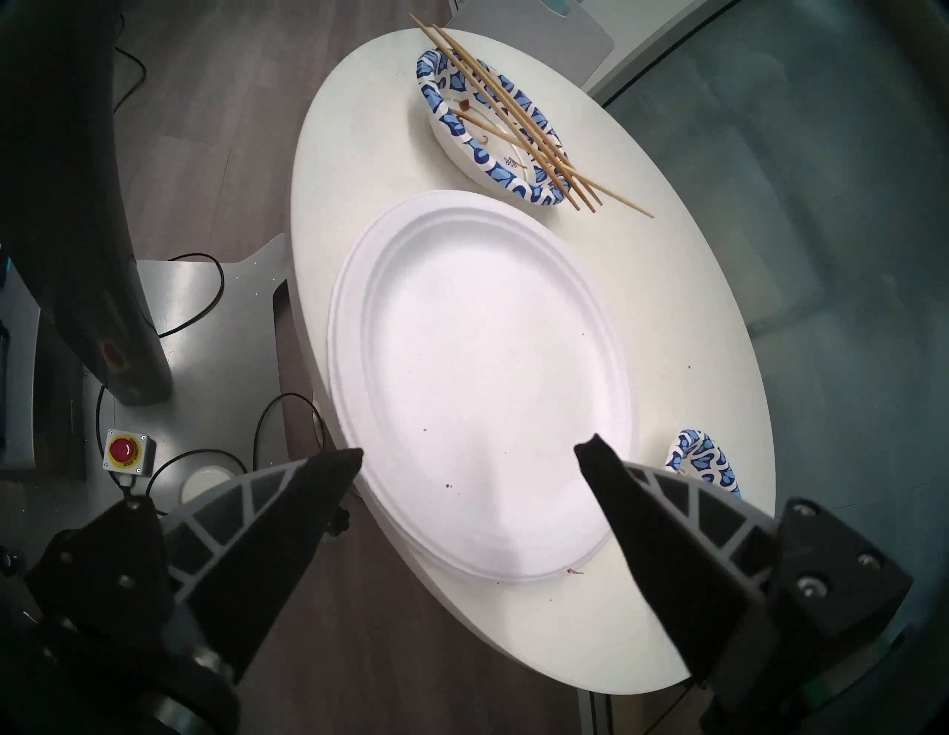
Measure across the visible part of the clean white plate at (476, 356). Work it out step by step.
Actual span ≈ 24.7 cm
Edge pixels: (388, 210), (573, 566)
Span in the image = √((573 - 388)² + (566 - 210)²) = 401 px
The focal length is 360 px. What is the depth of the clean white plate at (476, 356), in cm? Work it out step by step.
Depth = focal length · actual span / span in the image = 360 · 24.7 / 401 = 22.2 cm
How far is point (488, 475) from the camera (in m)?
0.214
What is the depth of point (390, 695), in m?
0.752
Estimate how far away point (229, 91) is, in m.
1.029
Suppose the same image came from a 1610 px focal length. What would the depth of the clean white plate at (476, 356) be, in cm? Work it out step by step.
Depth = focal length · actual span / span in the image = 1610 · 24.7 / 401 = 99.2 cm
